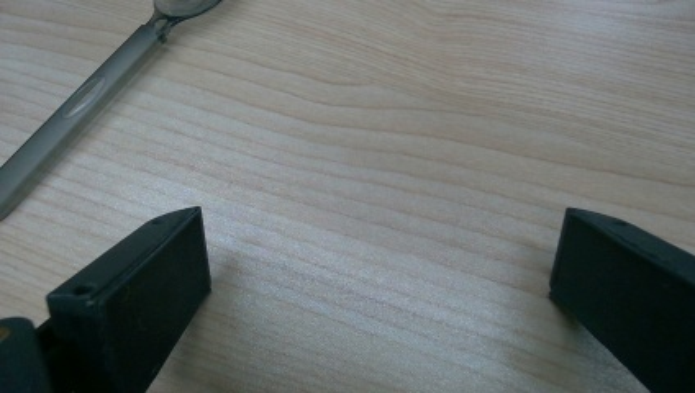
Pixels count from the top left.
Give the pixel coordinates of the spoon.
x=81, y=99

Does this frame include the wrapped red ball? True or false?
false

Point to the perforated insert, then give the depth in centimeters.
I don't see the perforated insert anywhere in the frame.

